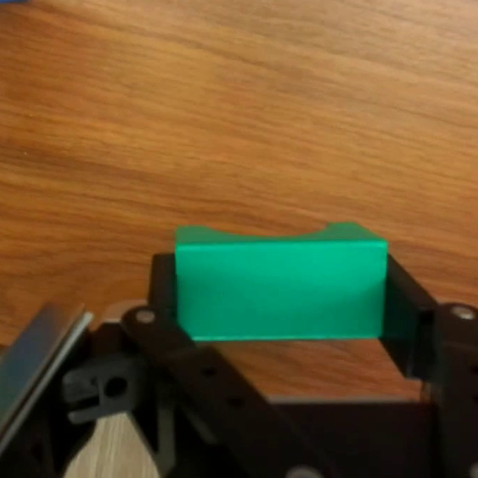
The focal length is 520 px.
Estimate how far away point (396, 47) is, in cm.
22.0
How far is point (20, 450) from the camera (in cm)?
8.3
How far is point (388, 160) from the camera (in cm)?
23.0
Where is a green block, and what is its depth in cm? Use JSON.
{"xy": [281, 288], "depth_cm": 14.9}
